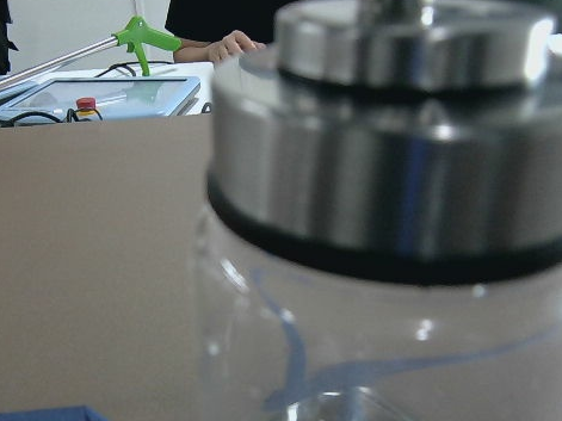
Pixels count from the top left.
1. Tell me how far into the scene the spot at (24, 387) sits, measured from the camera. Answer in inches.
9.6 in
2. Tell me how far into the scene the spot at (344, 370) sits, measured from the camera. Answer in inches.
9.7 in
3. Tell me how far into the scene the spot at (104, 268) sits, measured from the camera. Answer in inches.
13.0 in
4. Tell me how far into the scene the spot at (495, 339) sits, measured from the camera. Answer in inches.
10.5 in
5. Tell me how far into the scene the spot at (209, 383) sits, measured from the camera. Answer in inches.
9.7 in
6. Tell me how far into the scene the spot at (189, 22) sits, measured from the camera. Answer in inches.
49.9 in
